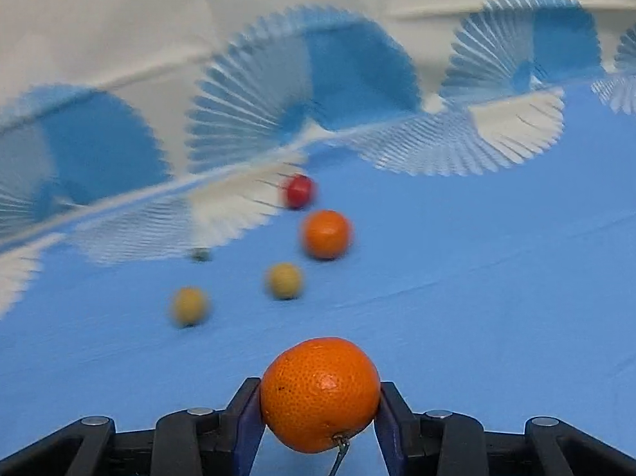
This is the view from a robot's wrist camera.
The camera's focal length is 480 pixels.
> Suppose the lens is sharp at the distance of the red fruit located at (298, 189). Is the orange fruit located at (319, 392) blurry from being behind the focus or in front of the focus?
In front of the focus.
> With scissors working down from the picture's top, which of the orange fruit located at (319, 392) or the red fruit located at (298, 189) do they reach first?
The red fruit.
